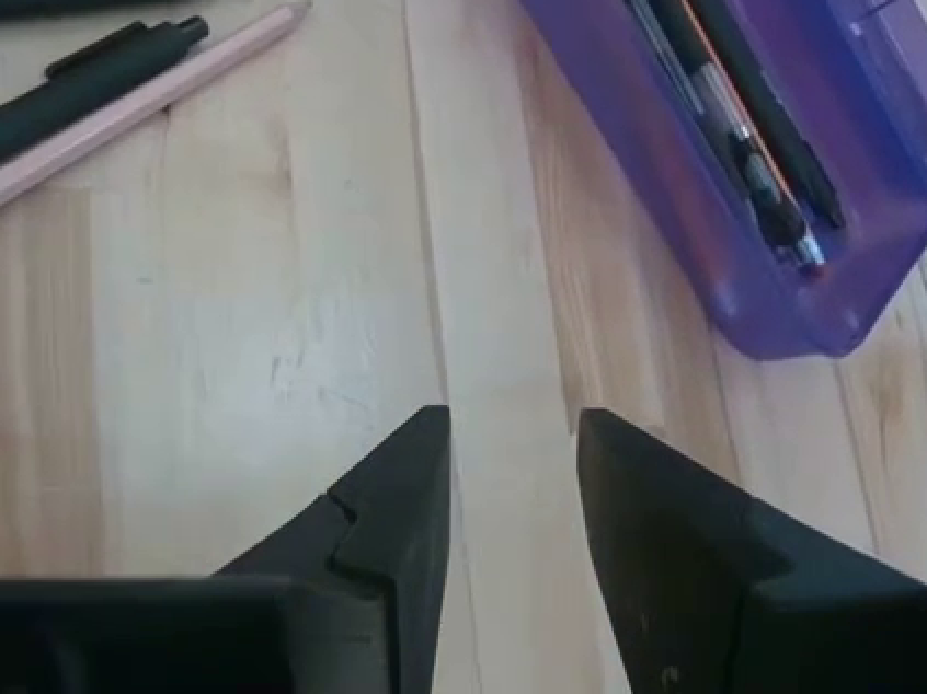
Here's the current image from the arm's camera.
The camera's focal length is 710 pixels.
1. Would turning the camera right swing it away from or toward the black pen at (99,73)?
away from
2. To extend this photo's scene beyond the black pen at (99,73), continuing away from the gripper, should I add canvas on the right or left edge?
left
